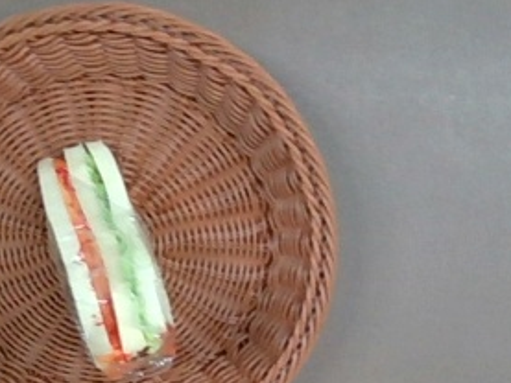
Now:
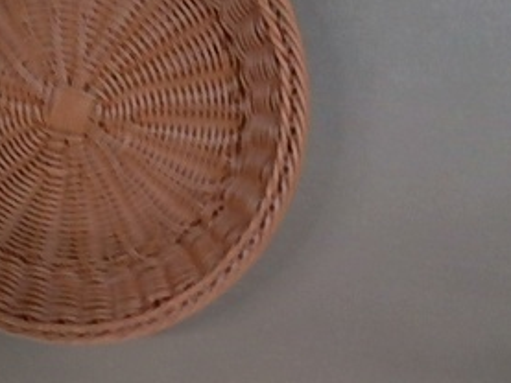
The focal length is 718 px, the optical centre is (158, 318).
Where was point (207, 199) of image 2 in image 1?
[233, 331]
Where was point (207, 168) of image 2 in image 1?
[234, 302]
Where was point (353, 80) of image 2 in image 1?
[375, 224]
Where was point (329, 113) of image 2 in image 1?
[351, 253]
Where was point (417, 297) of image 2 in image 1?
out of view
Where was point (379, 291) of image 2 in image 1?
out of view
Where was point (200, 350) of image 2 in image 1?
out of view
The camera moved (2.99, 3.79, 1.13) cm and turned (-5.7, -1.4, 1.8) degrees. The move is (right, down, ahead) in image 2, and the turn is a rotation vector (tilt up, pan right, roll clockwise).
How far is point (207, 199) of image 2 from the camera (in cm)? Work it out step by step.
Match in image 1: (233, 331)
Lens distortion: small
Without the rotation = (233, 331) rotated by (5.7, 1.4, -1.8) degrees = (250, 257)
Parallax in y = 257 - 199 = 58 px
Pixels from centre = 257 - 318 = -61 px
Depth = (focal length * move down - pixels from centre * move ahead) / parallax = (718 * 3.79 - (-61) * 1.13) / 58 = (2721.22 - (-68.93)) / 58 = 2790.15 / 58 = 48.1 cm
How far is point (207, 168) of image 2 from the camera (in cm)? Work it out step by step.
Match in image 1: (234, 302)
Lens distortion: small
Without the rotation = (234, 302) rotated by (5.7, 1.4, -1.8) degrees = (251, 227)
Parallax in y = 227 - 168 = 59 px
Pixels from centre = 227 - 318 = -91 px
Depth = (focal length * move down - pixels from centre * move ahead) / parallax = (718 * 3.79 - (-91) * 1.13) / 59 = (2721.22 - (-102.83)) / 59 = 2824.05 / 59 = 47.9 cm
